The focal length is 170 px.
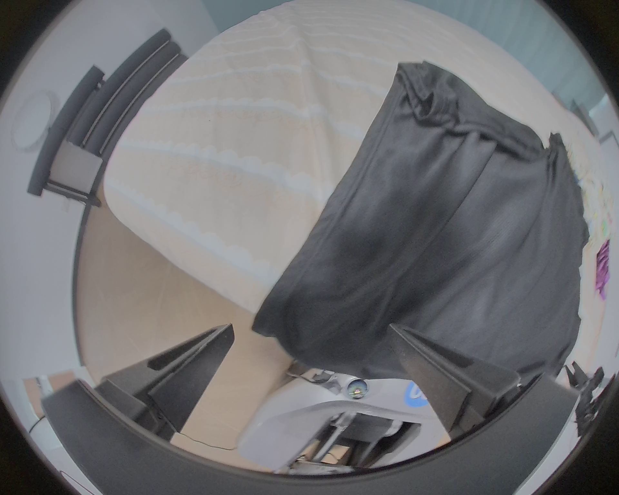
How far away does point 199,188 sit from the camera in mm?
142

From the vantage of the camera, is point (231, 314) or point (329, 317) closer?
point (329, 317)

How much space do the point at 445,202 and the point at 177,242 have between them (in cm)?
25.1

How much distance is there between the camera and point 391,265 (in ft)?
0.361

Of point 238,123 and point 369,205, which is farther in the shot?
point 238,123

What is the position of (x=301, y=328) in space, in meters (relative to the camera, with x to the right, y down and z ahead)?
(-0.005, 0.062, 0.120)

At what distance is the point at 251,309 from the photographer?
14.1 centimetres

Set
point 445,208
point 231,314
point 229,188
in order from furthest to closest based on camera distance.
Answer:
point 231,314 → point 229,188 → point 445,208

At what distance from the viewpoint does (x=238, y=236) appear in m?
0.133

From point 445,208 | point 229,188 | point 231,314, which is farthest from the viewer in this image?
point 231,314

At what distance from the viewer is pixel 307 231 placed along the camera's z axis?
0.411 feet

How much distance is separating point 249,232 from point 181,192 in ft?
0.322

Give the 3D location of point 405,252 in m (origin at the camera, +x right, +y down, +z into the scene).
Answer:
(0.069, 0.004, 0.109)

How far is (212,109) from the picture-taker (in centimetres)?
15.4

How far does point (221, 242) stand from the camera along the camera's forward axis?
5.32 inches

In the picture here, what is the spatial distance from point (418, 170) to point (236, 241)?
161 millimetres

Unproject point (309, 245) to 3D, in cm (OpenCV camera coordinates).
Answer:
(0.1, -0.1, 12.1)

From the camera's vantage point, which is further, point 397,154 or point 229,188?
point 229,188

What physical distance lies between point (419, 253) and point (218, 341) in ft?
0.459

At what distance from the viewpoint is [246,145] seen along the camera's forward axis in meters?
0.140

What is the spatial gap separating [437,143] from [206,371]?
23.0 cm

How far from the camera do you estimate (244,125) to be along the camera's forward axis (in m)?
0.143

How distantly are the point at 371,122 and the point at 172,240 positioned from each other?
23.2 centimetres
